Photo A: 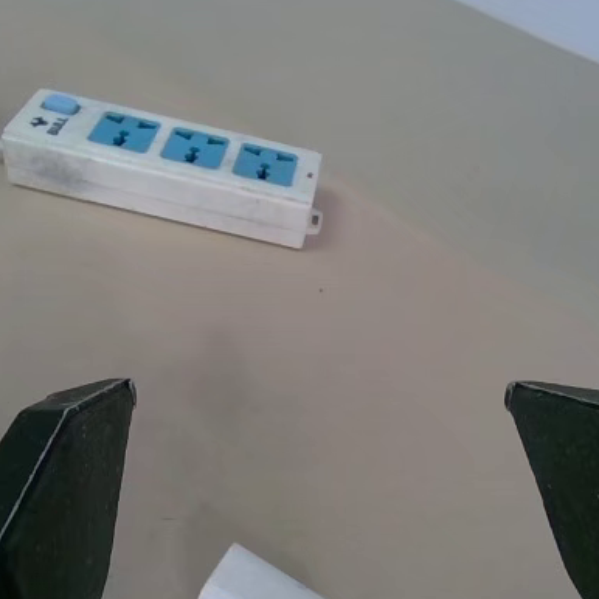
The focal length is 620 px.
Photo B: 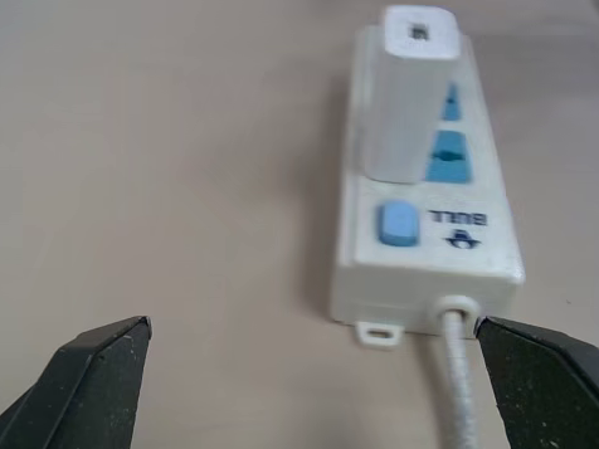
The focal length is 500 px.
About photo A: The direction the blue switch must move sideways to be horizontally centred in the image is right.
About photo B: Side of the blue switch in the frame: right.
